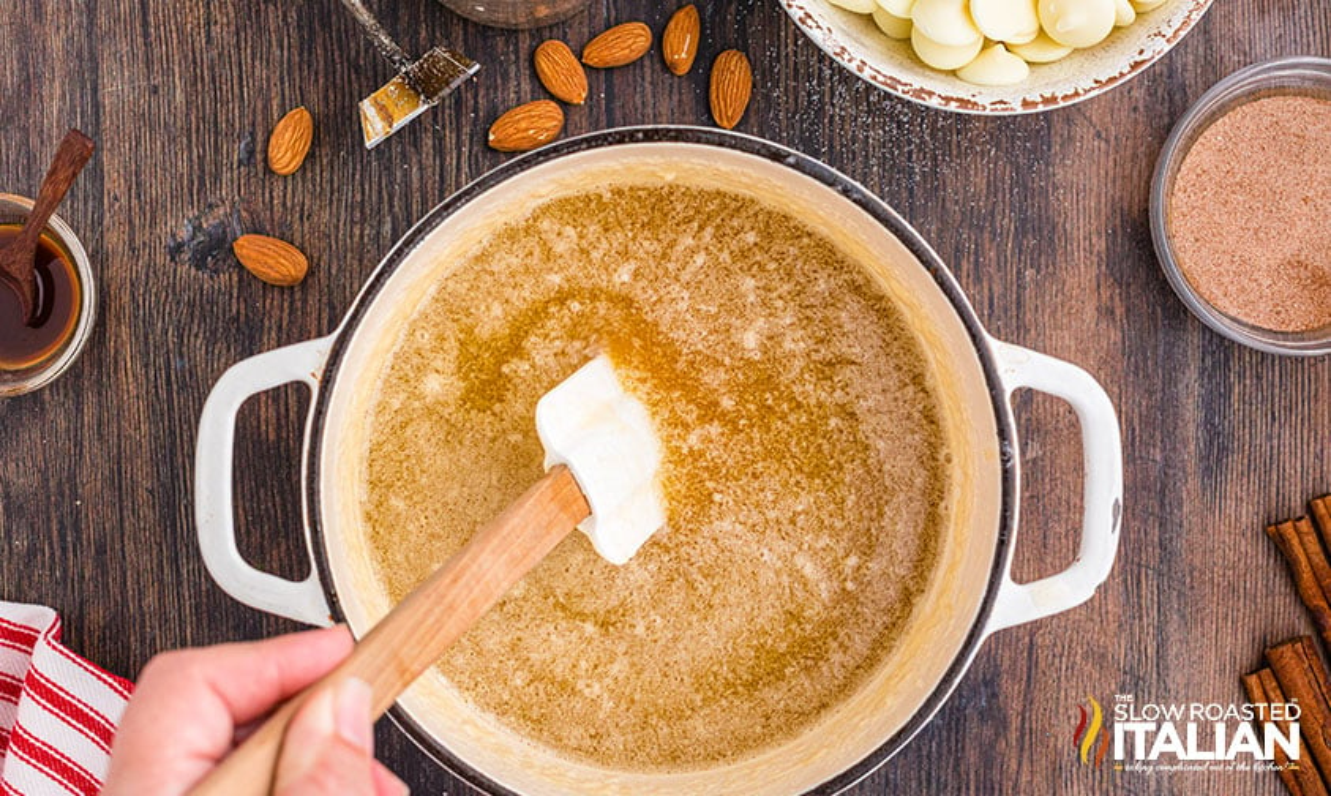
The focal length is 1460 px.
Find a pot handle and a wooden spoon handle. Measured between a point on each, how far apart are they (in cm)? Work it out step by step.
Pot handle: pixel (1093, 488), depth ≈ 41.2 cm
Wooden spoon handle: pixel (57, 180), depth ≈ 43.3 cm
Offset in the image plane ≈ 31.4 cm
Depth offset = 43.3 - 41.2 = 2.1 cm
Straight-line distance = sqrt(offset in the image plane^2 + depth offset^2) = sqrt(31.4^2 + 2.1^2) = 31.5 cm
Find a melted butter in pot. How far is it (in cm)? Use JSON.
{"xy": [733, 476], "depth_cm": 44.4}
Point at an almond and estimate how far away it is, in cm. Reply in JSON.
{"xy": [730, 87], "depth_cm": 43.7}
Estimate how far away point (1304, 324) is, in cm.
45.0
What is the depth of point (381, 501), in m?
0.456
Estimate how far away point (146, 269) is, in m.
0.453
